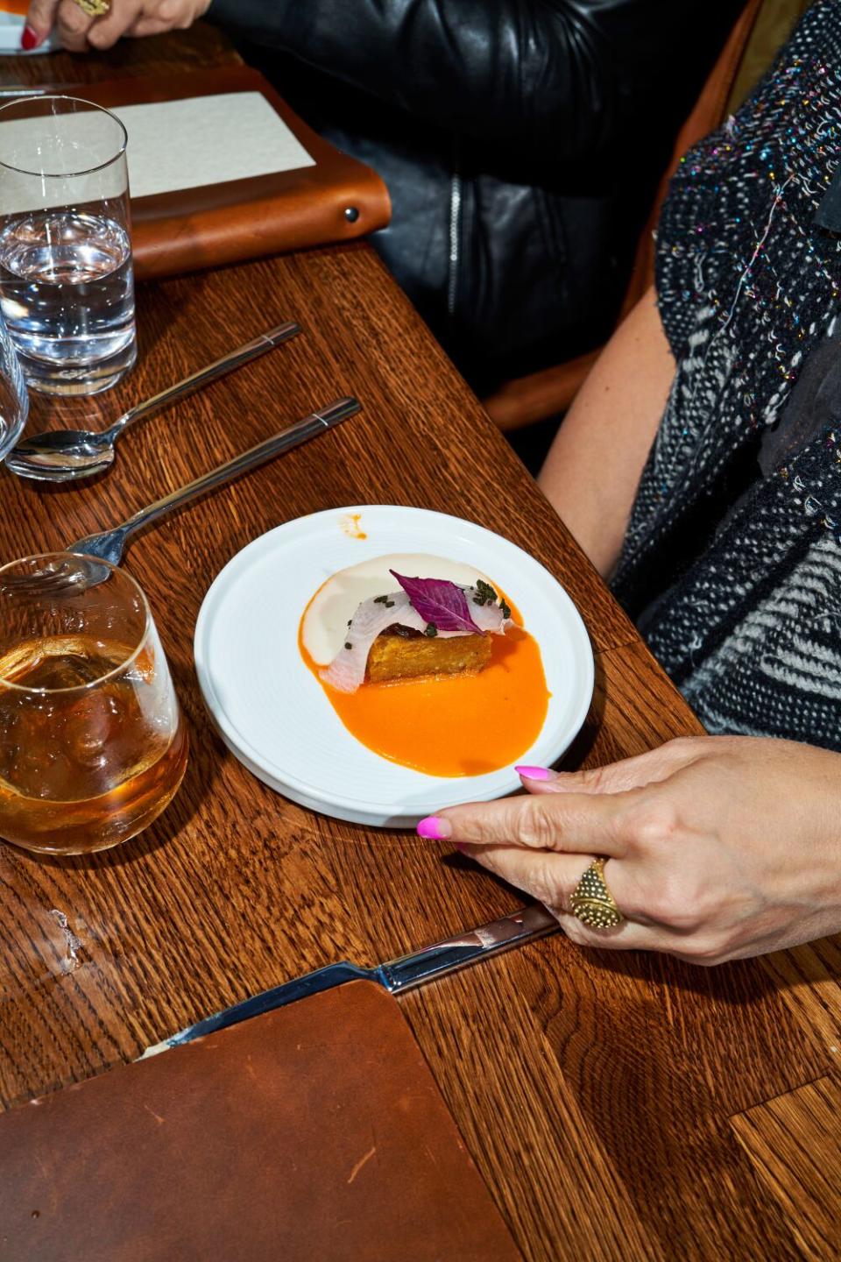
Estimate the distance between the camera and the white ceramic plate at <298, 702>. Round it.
76 cm

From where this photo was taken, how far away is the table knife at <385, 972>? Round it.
69 cm

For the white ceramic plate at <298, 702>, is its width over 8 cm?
yes

